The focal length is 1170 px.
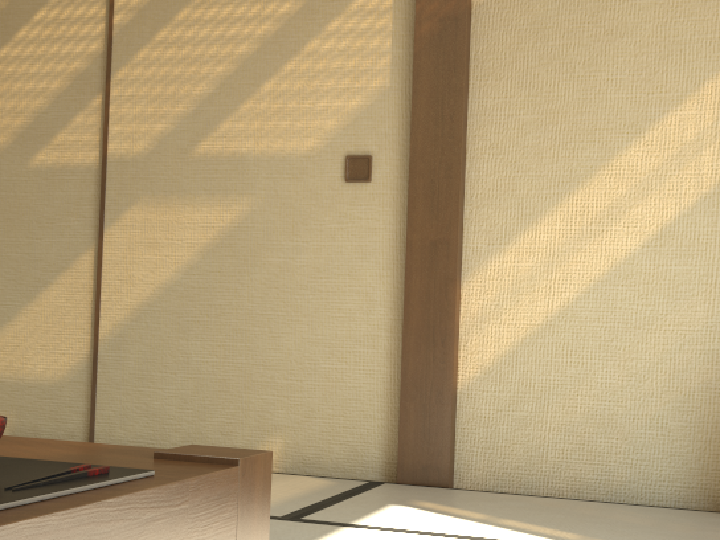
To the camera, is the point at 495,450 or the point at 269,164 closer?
the point at 495,450

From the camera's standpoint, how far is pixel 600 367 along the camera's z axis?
410 centimetres

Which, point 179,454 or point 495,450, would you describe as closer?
point 179,454

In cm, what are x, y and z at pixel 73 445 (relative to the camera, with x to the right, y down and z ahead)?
(-43, 26, 173)

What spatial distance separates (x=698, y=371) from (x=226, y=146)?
1912 mm

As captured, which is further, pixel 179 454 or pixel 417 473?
pixel 417 473

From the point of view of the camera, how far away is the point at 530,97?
423 cm

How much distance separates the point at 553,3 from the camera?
4.23 meters

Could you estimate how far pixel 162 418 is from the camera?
4.56 meters

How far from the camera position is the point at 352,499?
3.72 metres

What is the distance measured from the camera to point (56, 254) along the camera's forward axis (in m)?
4.76

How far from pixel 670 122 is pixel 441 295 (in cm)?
97

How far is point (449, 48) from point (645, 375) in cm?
133

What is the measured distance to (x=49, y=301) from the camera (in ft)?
15.6

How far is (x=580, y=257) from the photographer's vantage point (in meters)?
4.15

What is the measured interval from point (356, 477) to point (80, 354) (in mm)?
1262

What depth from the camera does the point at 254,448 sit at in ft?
14.6

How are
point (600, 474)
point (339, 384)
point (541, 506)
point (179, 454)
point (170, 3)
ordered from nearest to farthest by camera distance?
1. point (179, 454)
2. point (541, 506)
3. point (600, 474)
4. point (339, 384)
5. point (170, 3)

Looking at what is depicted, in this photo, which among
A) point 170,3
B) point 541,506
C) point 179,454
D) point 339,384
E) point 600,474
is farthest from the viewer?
point 170,3

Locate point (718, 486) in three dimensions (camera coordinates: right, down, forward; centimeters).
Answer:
(118, 72, 398)

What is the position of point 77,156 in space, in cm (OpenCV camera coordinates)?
(-116, -47, 476)

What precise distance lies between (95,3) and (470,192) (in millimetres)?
1768

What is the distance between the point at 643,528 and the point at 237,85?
2.25 metres
